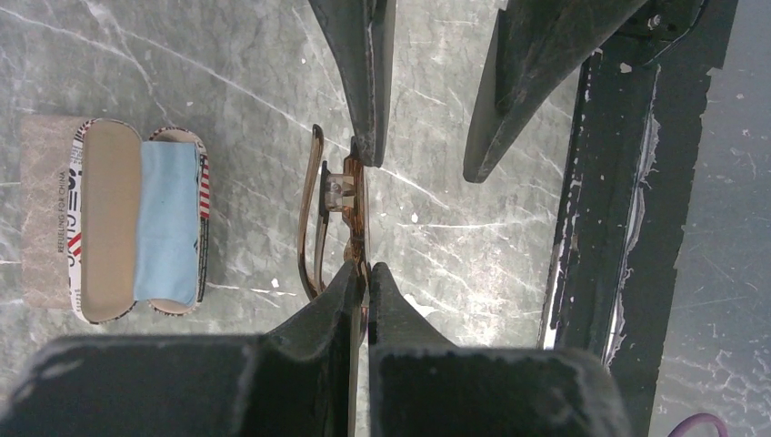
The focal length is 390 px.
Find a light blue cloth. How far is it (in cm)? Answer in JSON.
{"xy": [167, 225], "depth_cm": 33.9}
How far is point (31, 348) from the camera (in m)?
0.36
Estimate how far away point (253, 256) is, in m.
0.36
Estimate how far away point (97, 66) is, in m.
0.34
